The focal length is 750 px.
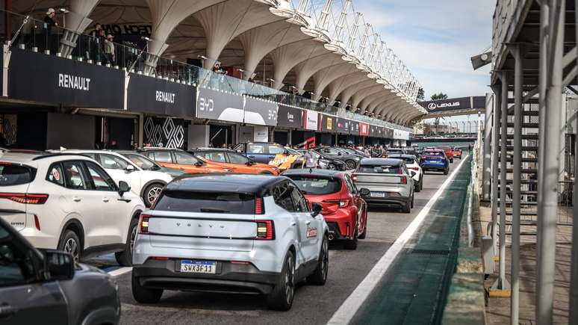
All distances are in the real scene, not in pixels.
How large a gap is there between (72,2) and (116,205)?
964 inches

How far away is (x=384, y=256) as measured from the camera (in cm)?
1309

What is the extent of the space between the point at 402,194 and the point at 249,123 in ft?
87.0

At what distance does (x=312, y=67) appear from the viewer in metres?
72.4

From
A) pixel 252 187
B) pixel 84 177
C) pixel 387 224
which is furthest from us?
pixel 387 224

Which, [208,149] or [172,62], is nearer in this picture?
[208,149]

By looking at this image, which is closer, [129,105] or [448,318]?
[448,318]

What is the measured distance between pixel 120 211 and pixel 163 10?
30201 mm

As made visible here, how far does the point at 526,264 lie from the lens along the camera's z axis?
12.4m

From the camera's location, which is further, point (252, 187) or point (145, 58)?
point (145, 58)

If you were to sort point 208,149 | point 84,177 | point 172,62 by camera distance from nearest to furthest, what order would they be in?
point 84,177
point 208,149
point 172,62

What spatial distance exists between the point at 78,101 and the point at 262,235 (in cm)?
1901

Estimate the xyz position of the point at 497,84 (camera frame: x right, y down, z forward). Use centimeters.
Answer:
(349, -131, 1257)

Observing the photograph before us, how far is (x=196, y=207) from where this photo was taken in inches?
324

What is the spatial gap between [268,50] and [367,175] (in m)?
36.2

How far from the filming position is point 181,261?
802 centimetres

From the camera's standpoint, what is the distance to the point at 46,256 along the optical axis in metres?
4.32

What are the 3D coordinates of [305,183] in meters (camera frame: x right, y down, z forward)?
(0.31, 0.40, 14.36)

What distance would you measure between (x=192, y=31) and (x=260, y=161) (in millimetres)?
32635

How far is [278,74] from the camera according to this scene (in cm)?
6438

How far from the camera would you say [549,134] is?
5.36 m

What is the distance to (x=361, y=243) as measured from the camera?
1502 centimetres

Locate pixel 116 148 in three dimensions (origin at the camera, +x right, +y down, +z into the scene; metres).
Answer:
(-8.09, -0.67, 35.34)
